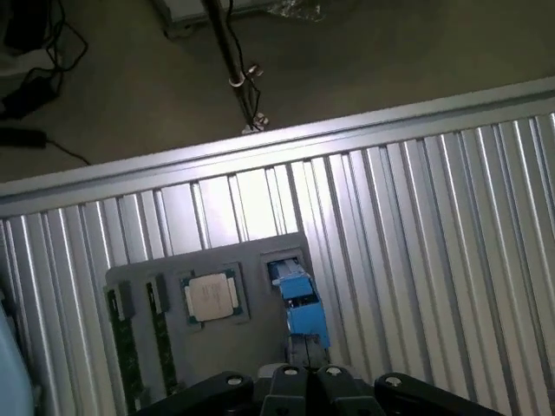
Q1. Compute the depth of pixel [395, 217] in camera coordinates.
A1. 35.2 centimeters

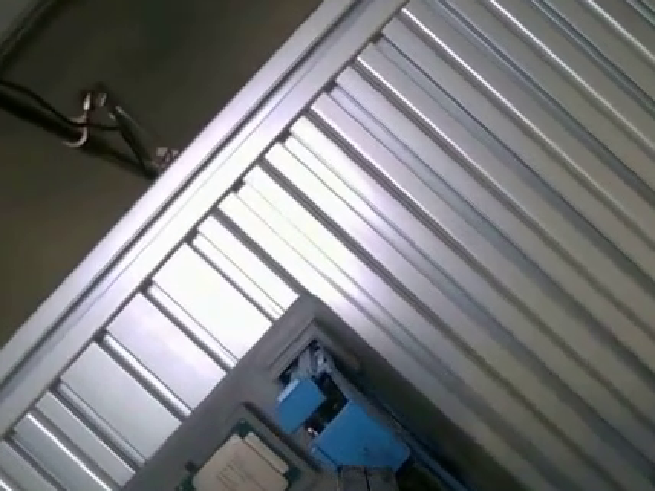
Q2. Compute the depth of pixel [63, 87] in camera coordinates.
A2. 118.5 centimeters

